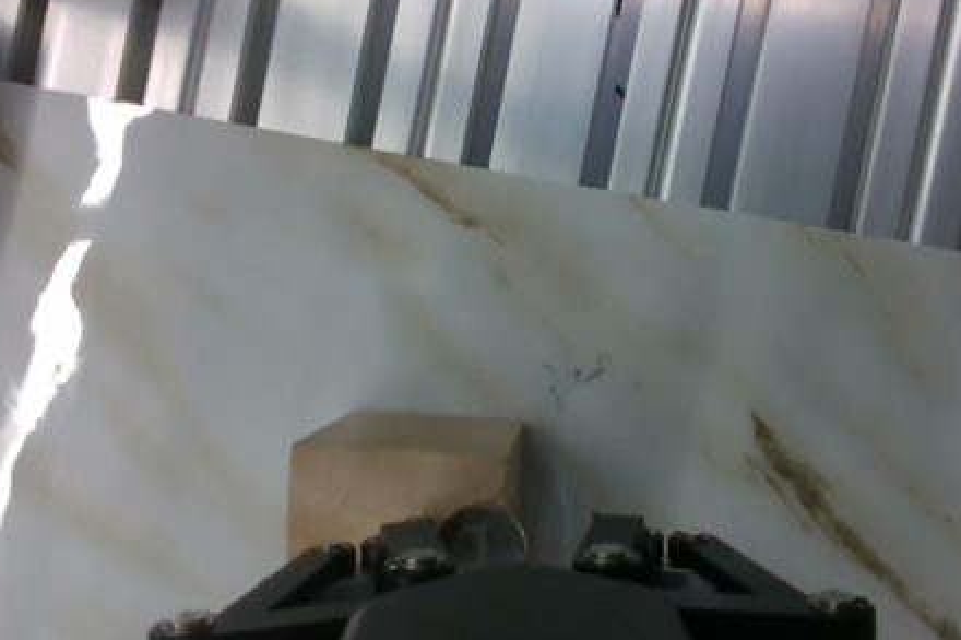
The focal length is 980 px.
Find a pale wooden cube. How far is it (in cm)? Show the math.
Pixel: (385, 466)
Endpoints: (289, 492), (520, 444)
Span in the image = sqrt((520 - 289)**2 + (492 - 444)**2) = 236 px
Actual span ~ 6.5 cm
Distance = focal length * actual span / span in the image = 980 * 6.5 / 236 = 27.0 cm
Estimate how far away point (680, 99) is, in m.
0.321
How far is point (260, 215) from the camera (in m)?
0.330
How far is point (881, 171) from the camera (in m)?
0.315
